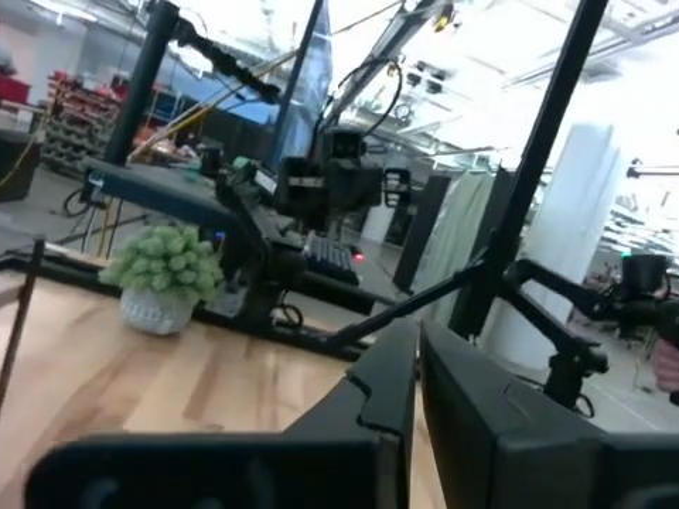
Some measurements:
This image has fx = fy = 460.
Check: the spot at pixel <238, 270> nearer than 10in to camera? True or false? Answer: false
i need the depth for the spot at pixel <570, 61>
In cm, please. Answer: Roughly 65.0cm.
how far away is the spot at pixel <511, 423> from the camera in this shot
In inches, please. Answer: 2.3in, roughly.
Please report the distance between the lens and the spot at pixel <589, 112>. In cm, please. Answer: Looks like 353.0cm.
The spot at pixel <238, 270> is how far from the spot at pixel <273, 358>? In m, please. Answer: Close to 0.164m.
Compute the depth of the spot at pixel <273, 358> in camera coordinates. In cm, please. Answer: 68.4cm.
